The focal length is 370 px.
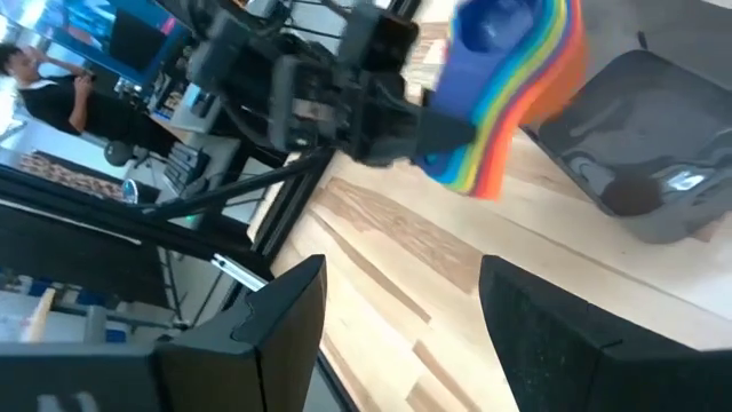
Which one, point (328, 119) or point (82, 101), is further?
point (82, 101)

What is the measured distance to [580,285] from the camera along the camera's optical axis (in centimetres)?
31.6

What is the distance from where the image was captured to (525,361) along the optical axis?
0.263 feet

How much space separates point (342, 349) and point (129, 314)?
3.561m

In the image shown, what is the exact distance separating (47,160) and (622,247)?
238.54 inches

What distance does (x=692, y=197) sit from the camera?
11.01 inches

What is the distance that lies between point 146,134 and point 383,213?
3381 millimetres

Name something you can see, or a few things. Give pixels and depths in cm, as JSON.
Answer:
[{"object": "basket", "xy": [652, 150], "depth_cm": 31.4}]

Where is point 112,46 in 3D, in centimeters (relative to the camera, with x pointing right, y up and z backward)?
(-78.0, 49.1, -110.4)

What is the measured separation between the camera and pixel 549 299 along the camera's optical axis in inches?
3.00

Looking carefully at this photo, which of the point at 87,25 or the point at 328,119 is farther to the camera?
the point at 87,25

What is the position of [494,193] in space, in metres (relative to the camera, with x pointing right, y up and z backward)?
(0.083, 0.011, -0.251)

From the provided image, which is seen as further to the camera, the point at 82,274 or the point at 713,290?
the point at 82,274

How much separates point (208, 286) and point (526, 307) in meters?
3.482

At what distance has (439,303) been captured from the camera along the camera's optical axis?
1.349 ft

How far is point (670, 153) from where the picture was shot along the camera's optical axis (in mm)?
303

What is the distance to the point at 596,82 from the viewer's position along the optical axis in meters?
0.374

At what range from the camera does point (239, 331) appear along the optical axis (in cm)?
6.3
